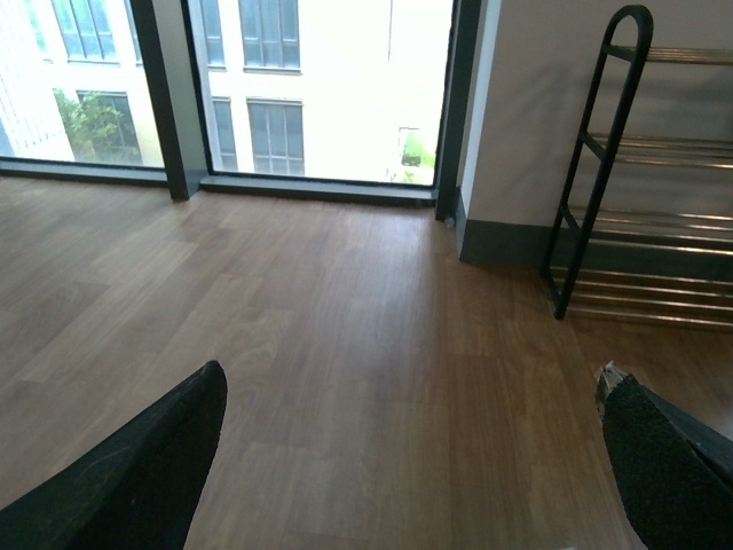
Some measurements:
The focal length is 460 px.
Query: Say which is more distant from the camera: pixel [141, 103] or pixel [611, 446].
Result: pixel [141, 103]
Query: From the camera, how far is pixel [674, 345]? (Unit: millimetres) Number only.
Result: 865
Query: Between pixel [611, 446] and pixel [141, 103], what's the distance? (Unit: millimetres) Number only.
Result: 1882
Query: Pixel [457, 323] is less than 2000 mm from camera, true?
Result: yes
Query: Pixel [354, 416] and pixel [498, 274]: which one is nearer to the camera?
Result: pixel [354, 416]
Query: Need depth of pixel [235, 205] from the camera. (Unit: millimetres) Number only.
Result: 1427
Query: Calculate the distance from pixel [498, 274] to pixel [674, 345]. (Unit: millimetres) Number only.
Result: 374
